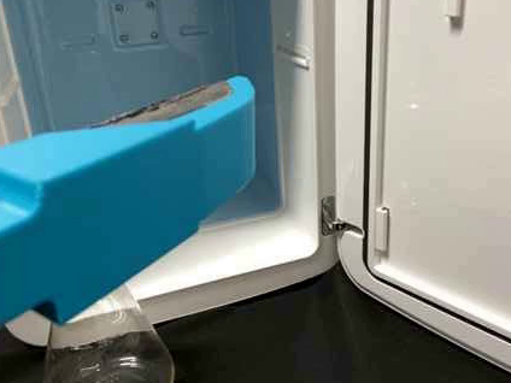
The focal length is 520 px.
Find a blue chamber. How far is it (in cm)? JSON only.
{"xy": [129, 9], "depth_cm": 53.4}
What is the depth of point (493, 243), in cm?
34.2
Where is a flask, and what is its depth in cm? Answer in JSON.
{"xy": [107, 375], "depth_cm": 34.7}
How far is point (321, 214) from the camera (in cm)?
43.5
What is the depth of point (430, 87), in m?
0.340
